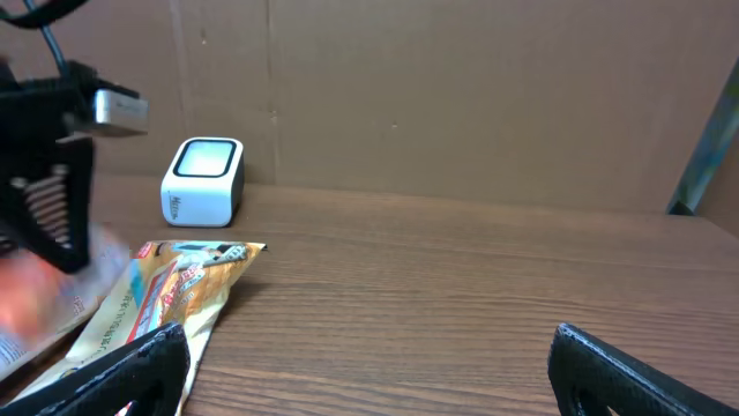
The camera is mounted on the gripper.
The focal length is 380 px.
Question: quick q: the surface at x=542, y=273 under 9in from the cam?
Options: Yes | No
Answer: No

Question: Please identify which of the surface at x=365, y=343 and the surface at x=259, y=102 is nearest the camera.
Options: the surface at x=365, y=343 | the surface at x=259, y=102
Answer: the surface at x=365, y=343

Question: At what distance from the camera does the surface at x=206, y=235 appear?
Options: 13.4in | 19.1in | 9.4in | 27.1in
Answer: 19.1in

Question: How much distance separates the camera from the surface at x=286, y=355?
Options: 37.7in | 65.3in | 21.7in | 12.5in
Answer: 12.5in

Question: distance camera the surface at x=396, y=386
Options: 20.7in | 11.8in
Answer: 11.8in

Question: Estimate how far the surface at x=286, y=355 lies from the surface at x=396, y=386 in the physical scene.
Options: 3.8in | 2.4in
Answer: 3.8in

Question: Work out how far the surface at x=442, y=319 is from the camera's viewpoint.
Options: 8.4in | 14.6in
Answer: 14.6in

